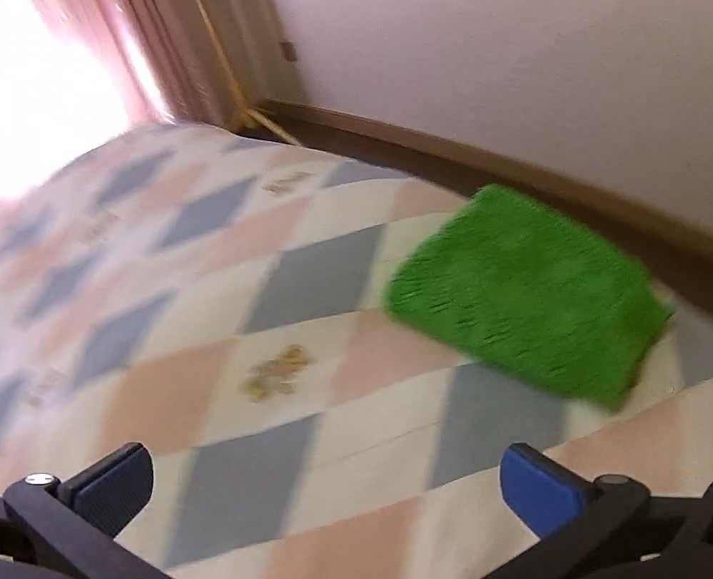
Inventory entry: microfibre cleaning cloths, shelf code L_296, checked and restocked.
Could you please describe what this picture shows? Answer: A green textured cloth lies on a surface covered with a diamond-patterned fabric in pink, blue-grey and cream, with a gripper's two fingers at the bottom, and a wall and a bright curtained area behind.
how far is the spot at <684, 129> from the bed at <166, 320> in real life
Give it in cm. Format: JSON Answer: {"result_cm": 126.9}
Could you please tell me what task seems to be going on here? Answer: The gripper seems to be handling or about to pick up a cloth on a bed.
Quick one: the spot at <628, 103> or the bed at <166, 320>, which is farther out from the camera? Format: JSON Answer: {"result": "spot at <628, 103>"}
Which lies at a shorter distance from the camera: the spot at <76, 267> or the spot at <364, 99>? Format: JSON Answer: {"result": "spot at <76, 267>"}
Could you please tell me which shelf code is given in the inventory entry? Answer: L_296
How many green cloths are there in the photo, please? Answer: Just one.
